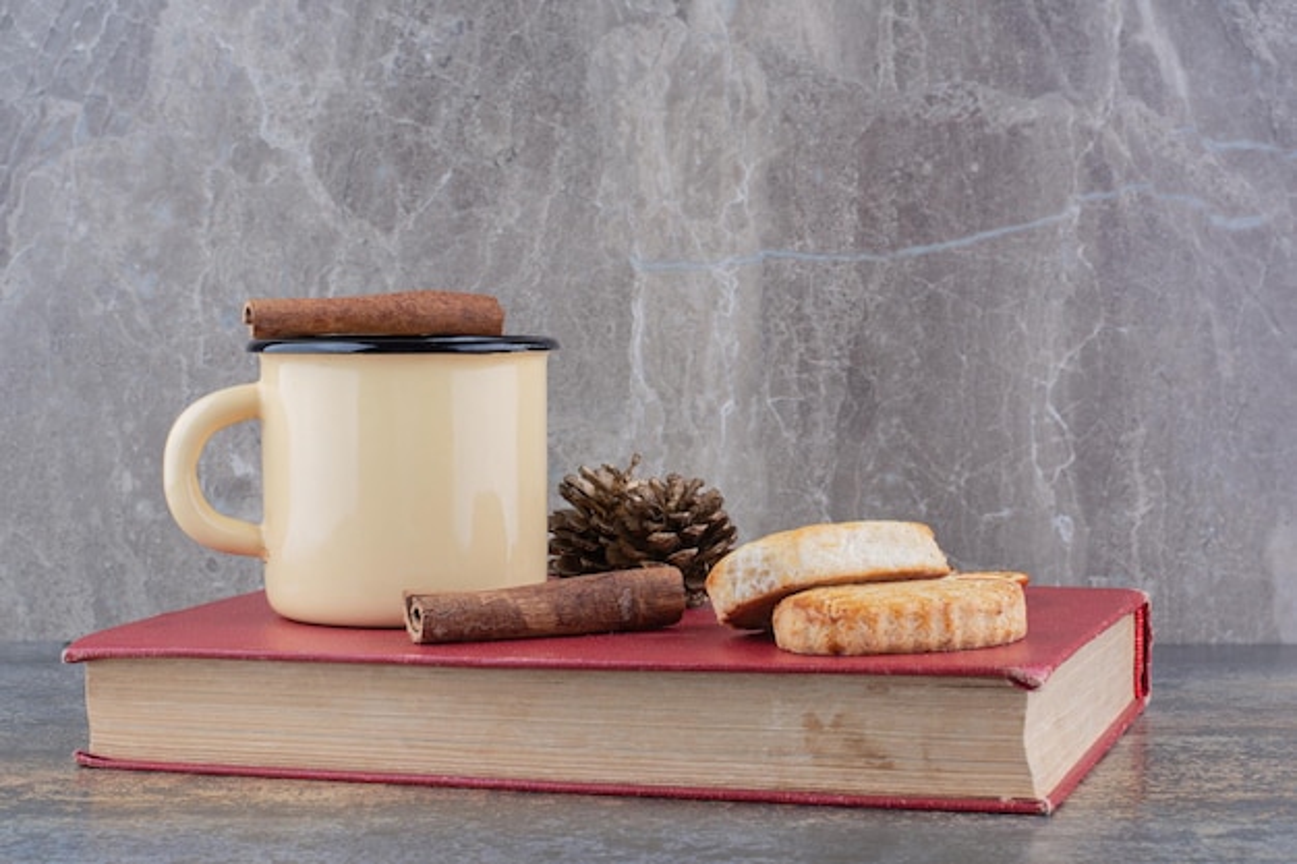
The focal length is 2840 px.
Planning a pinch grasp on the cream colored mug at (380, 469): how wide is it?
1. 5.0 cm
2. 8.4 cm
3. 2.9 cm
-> 2
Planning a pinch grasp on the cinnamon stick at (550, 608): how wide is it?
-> 1.5 cm
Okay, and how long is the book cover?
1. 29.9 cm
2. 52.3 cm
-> 1
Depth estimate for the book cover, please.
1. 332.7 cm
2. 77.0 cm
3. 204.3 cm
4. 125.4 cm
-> 2
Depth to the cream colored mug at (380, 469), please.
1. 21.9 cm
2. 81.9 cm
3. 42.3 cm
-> 2
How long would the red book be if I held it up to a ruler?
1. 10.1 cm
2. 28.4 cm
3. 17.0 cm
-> 2
